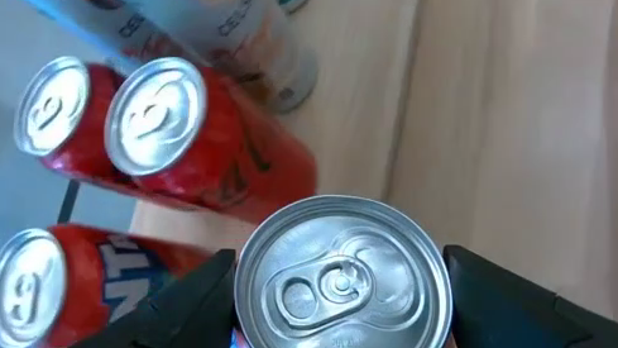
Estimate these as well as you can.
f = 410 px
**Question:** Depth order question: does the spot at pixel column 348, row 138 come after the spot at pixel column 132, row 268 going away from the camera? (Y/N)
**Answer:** Y

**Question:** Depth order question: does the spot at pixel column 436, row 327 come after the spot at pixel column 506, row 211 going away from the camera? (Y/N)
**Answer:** N

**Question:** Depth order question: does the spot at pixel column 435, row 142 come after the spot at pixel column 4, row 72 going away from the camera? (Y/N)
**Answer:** N

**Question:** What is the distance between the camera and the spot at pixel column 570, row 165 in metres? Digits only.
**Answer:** 0.261

